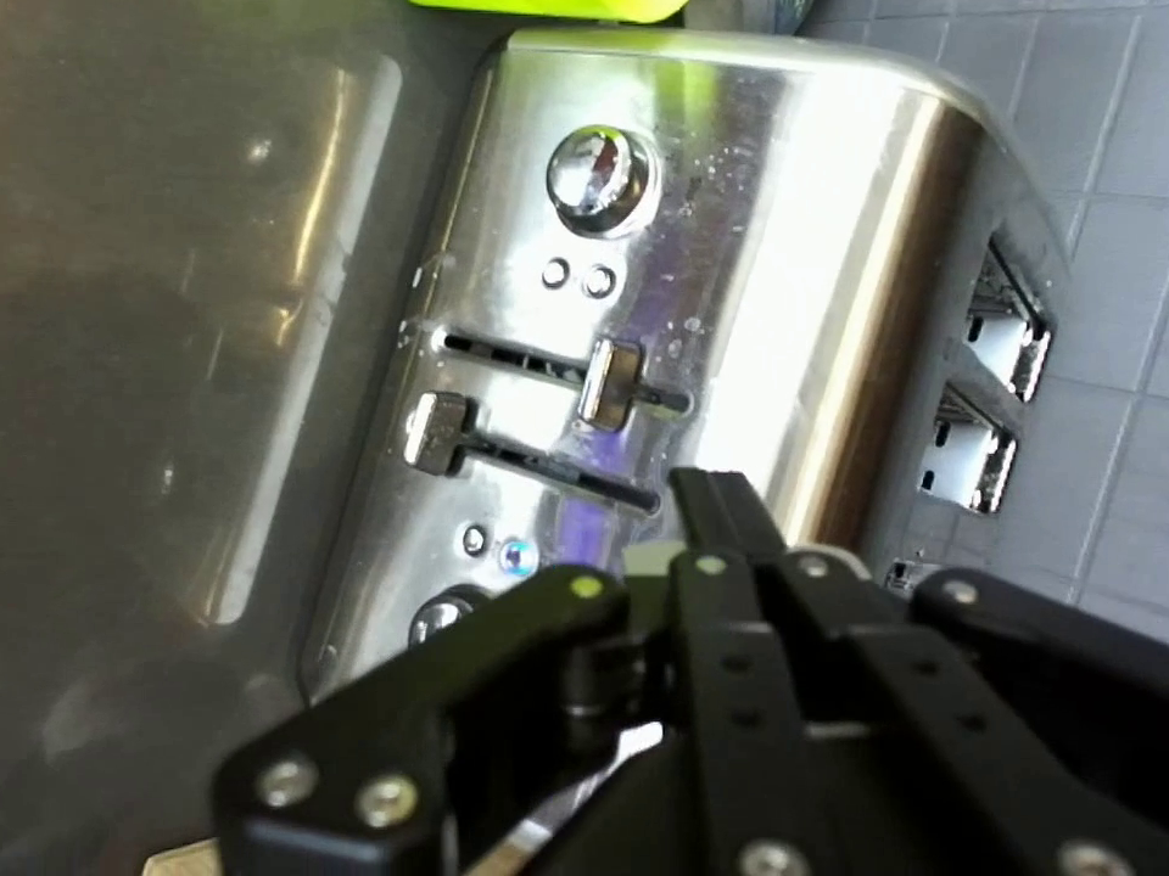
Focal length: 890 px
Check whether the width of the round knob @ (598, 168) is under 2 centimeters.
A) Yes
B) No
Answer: B)
